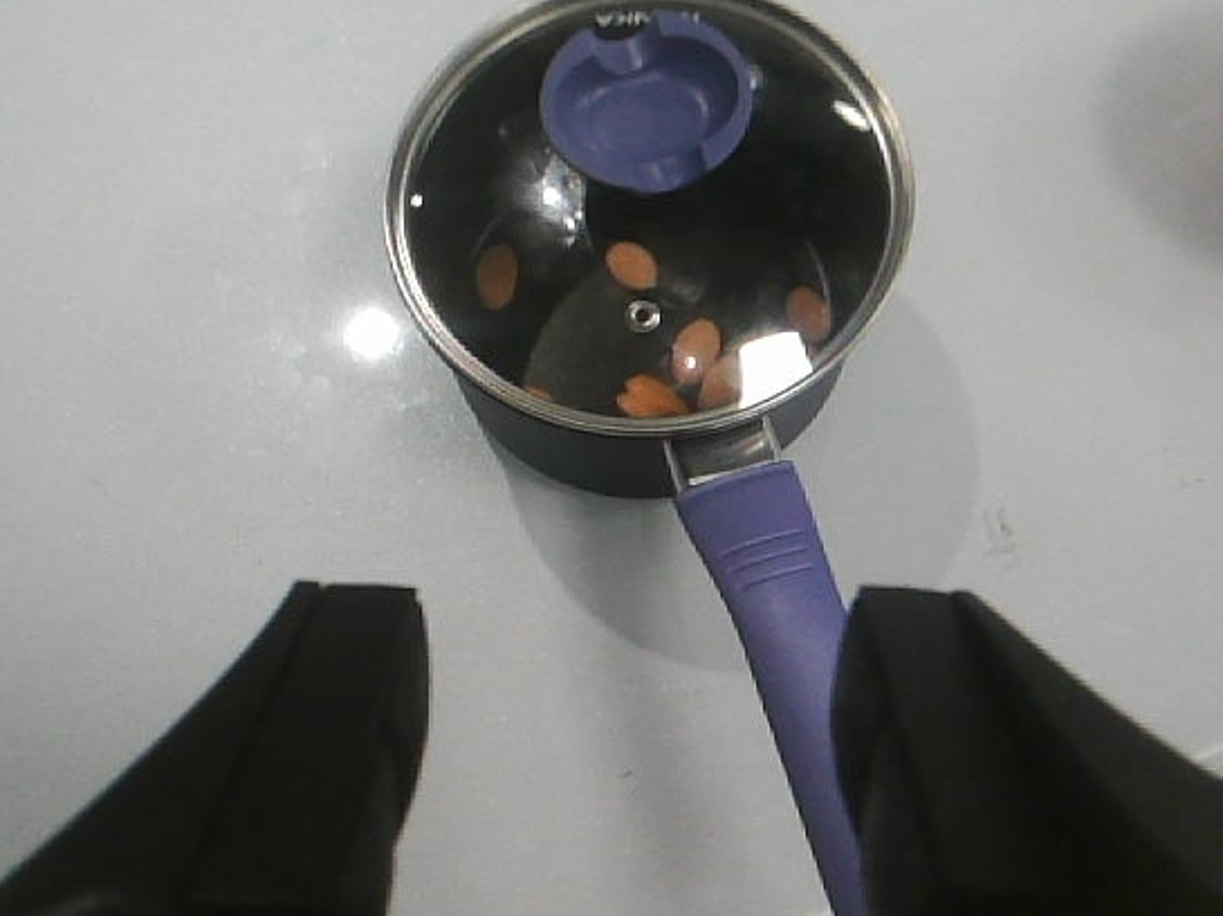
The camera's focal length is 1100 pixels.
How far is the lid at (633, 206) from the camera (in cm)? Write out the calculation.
True size ~ 16.8 cm
Edge pixels: (387, 206), (909, 206)
Size in the image = 909 - 387 = 522 px
Depth = focal length * true size / size in the image = 1100 * 16.8 / 522 = 35.4 cm
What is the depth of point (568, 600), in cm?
40.3
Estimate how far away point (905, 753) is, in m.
0.094
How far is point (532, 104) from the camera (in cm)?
37.3
